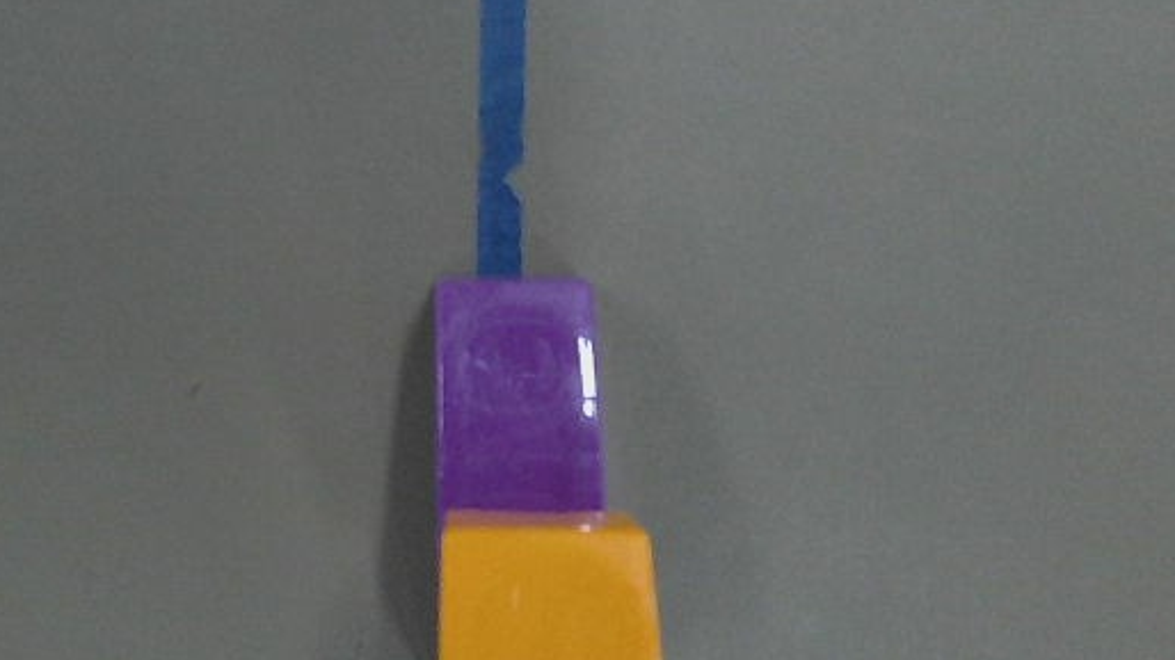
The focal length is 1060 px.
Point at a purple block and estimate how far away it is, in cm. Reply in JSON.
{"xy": [520, 412], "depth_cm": 19.7}
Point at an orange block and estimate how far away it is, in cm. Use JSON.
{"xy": [549, 617], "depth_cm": 15.0}
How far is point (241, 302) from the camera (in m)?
0.227
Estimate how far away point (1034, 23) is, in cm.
22.8
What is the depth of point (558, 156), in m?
0.227
